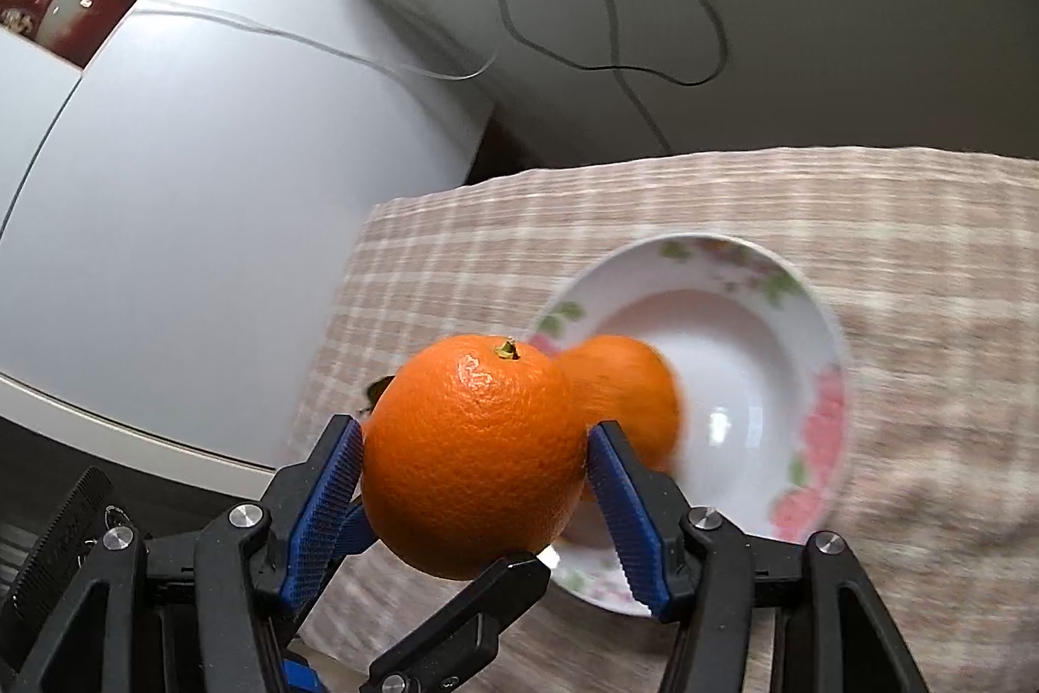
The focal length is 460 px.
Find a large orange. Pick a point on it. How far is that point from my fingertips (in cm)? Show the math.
Where the fingertips would meet: pixel (473, 437), depth ~ 12.9 cm
Large orange: pixel (476, 433), depth ~ 10.5 cm
Forward = object depth - fingertip depth = 10.5 - 12.9 = -2.4 cm
Right of the fingertips ~ 0.1 cm
Down from the fingertips ~ -0.8 cm
Distance = sqrt(forward**2 + right**2 + down**2) = sqrt((-2.4)**2 + 0.1**2 + (-0.8)**2) = 2.5 cm
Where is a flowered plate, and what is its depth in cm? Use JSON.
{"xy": [753, 349], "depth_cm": 17.7}
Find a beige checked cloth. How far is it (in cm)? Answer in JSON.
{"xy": [844, 215], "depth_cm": 17.1}
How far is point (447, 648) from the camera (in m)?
0.086
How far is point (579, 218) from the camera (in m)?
0.298
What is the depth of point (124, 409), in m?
0.372
